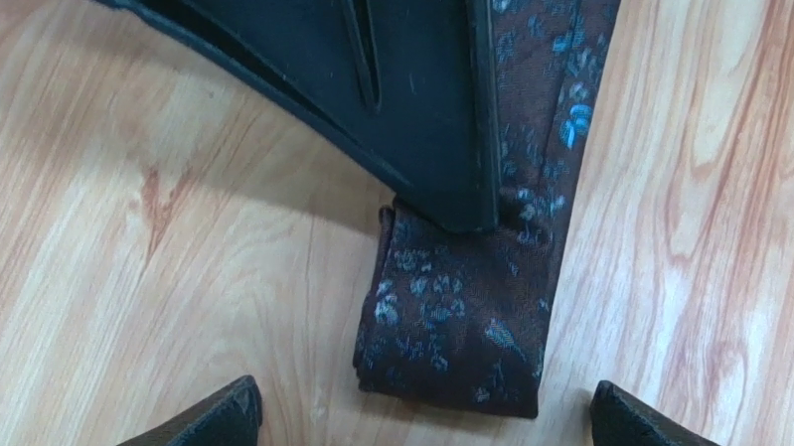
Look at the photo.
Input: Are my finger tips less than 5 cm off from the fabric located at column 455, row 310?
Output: Yes
